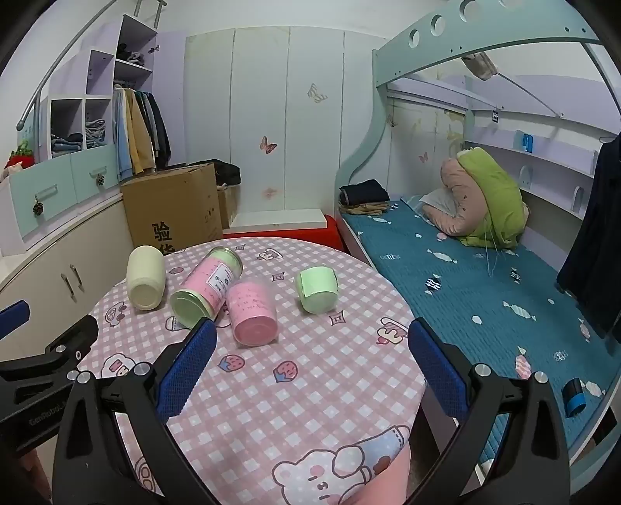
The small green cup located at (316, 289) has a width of 6cm.
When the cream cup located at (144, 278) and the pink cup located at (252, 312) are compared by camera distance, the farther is the cream cup.
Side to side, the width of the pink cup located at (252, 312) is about 6cm.
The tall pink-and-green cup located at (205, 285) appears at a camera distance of 30cm.
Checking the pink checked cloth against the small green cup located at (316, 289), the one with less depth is the pink checked cloth.
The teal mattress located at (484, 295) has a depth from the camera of 77cm.
